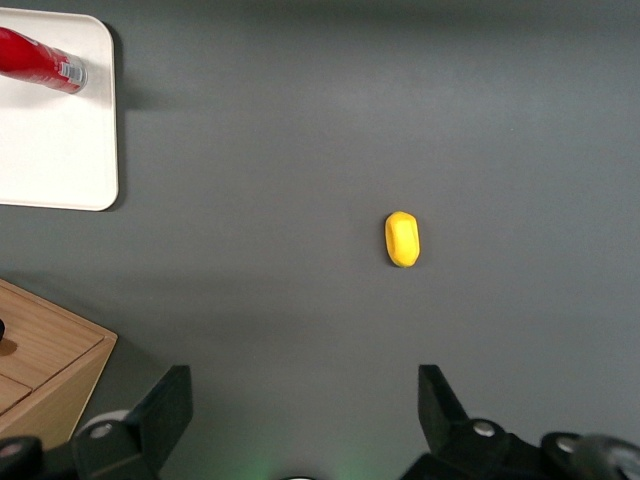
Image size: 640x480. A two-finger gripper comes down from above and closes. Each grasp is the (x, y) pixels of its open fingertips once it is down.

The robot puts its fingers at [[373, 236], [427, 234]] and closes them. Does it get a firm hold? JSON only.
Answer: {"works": true}

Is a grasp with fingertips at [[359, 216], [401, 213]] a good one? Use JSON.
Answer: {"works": false, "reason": "finger_hits_object"}

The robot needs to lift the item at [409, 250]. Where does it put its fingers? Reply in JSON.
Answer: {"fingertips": [[379, 240], [421, 235]]}

